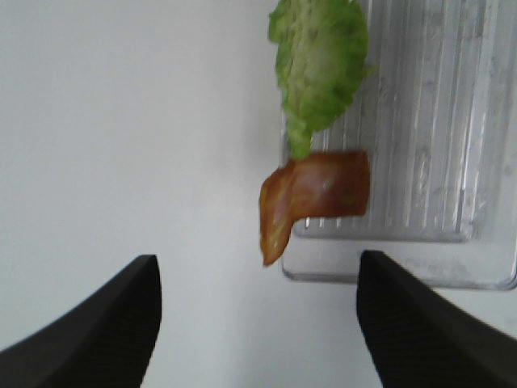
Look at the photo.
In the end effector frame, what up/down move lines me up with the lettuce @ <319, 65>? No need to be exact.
up 5 centimeters
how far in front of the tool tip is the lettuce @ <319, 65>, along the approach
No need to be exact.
15 centimeters
